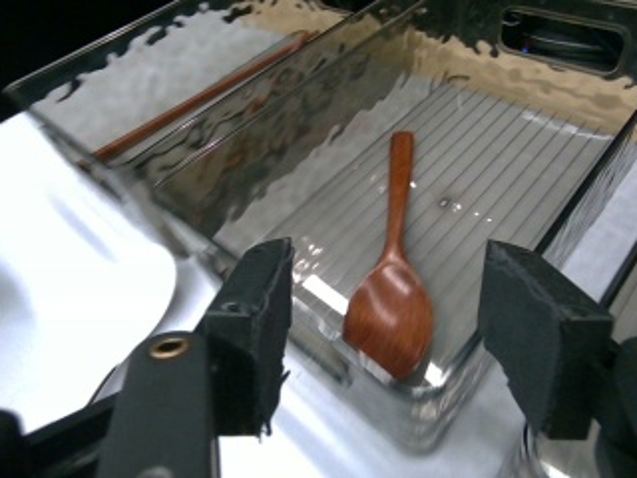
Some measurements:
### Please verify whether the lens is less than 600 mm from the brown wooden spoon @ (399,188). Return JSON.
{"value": true}

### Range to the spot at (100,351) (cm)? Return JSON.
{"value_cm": 24}

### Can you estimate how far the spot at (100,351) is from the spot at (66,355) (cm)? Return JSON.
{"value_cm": 2}

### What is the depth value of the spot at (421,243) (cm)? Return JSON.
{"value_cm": 25}

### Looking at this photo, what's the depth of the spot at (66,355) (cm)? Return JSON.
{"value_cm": 25}

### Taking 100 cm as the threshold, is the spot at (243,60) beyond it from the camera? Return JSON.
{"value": false}

